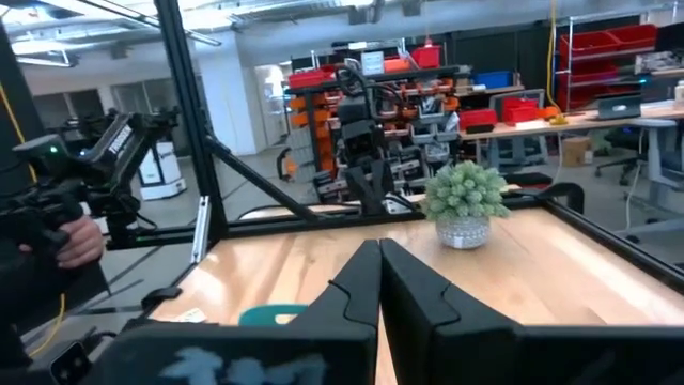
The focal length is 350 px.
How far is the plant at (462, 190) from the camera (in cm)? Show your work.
Actual span ≈ 12.2 cm
Endpoints: (426, 192), (502, 188)
Span in pixels = √((502 − 426)² + (192 − 188)²) = 76 px
Depth = focal length × actual span / span in pixels = 350 × 12.2 / 76 = 56.2 cm
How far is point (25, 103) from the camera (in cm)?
205.1
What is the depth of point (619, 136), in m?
3.092
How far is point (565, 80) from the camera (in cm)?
364.9
